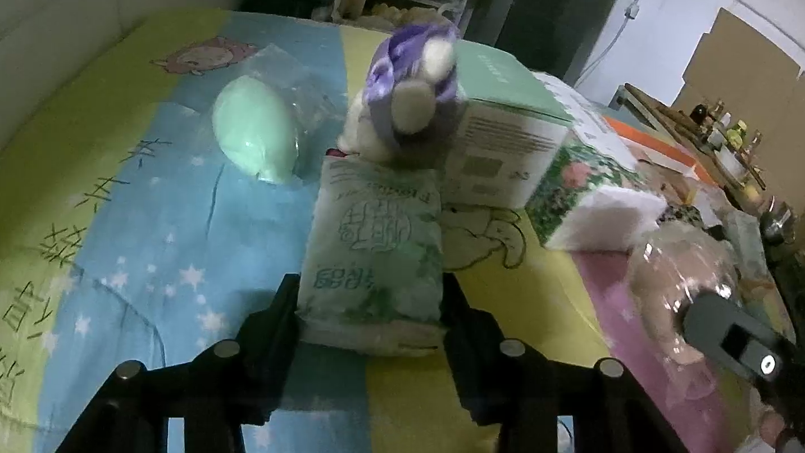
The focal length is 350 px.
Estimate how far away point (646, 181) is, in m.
0.154
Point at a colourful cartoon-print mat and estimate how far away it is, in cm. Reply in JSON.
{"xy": [111, 250], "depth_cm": 11.8}
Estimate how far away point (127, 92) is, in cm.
20.0
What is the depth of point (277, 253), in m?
0.141
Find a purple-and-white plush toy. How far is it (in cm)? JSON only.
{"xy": [409, 98], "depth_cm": 11.9}
